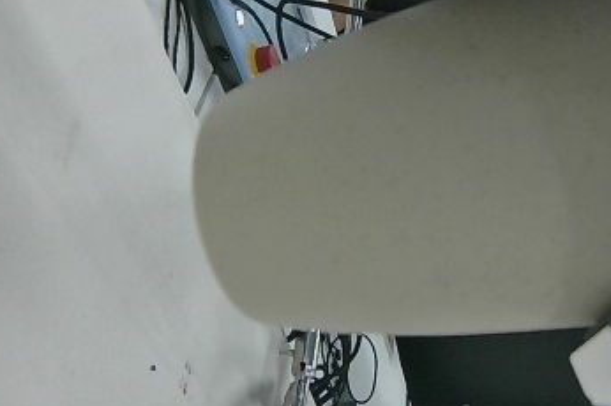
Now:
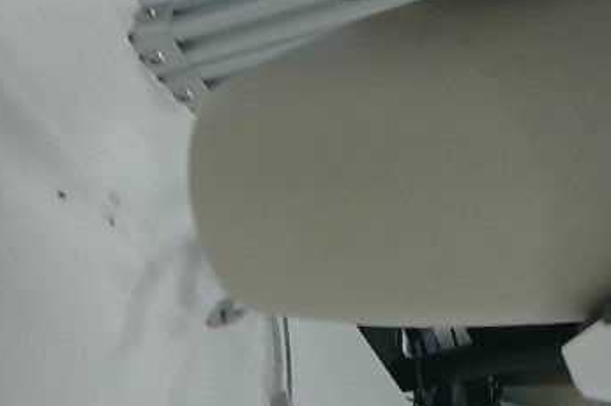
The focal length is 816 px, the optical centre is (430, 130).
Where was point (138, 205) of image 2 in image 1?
[203, 372]
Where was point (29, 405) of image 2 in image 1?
out of view
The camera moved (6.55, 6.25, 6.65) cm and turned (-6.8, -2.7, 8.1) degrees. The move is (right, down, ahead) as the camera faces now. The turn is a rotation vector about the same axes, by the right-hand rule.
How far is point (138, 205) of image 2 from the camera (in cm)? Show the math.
In image 1: (203, 372)
Lens distortion: small
Corrected for the turn = (203, 372) rotated by (6.8, 2.7, -8.1) degrees = (278, 293)
Parallax in x = 278 − 138 = 140 px
Pixels from centre = 278 − 430 = -152 px
Depth = (focal length × move right − pixels from centre × move ahead) / parallax = (816 × 6.55 − (-152) × 6.65) / 140 = (5344.8 − (-1010.8)) / 140 = 6355.6 / 140 = 45.4 cm
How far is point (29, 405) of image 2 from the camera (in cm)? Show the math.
In image 1: out of view, so can't triangulate
Depth ≈ 34.5 cm
